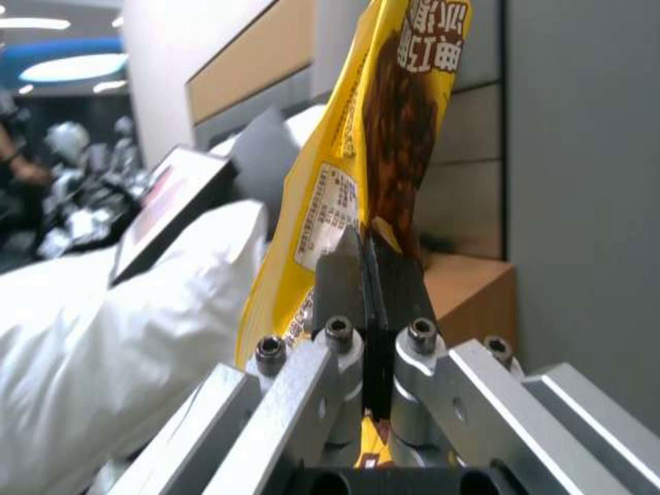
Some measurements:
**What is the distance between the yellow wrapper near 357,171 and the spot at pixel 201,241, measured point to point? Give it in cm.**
Looks like 66.0 cm.

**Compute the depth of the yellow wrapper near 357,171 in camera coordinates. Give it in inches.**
I'd say 5.4 in.

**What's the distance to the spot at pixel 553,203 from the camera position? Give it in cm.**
62.8 cm, roughly.

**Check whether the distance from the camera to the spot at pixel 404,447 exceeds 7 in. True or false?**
false

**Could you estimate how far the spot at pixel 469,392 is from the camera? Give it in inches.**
Looks like 3.0 in.

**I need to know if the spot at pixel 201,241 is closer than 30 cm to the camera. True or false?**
false

